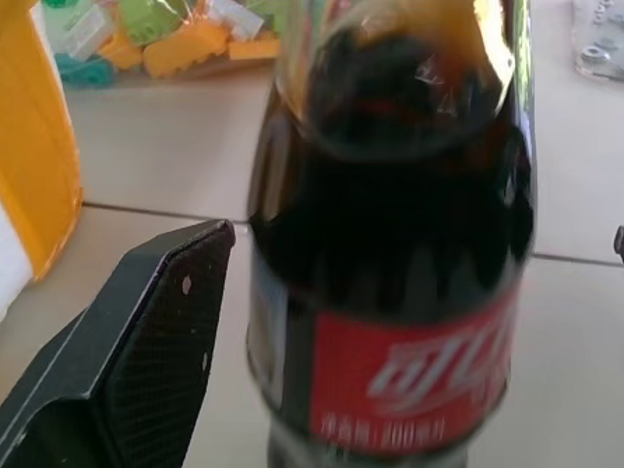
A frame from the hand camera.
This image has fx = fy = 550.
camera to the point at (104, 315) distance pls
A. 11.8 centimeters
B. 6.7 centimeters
B.
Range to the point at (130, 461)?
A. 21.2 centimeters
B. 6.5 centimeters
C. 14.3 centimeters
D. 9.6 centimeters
B.
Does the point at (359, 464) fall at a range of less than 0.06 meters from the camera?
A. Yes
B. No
B.
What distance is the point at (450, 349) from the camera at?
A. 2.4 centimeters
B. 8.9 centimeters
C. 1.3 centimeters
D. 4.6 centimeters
B.
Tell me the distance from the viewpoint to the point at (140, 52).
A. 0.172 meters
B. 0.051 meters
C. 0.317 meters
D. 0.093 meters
C.
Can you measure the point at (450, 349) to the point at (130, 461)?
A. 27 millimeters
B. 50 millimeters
B.
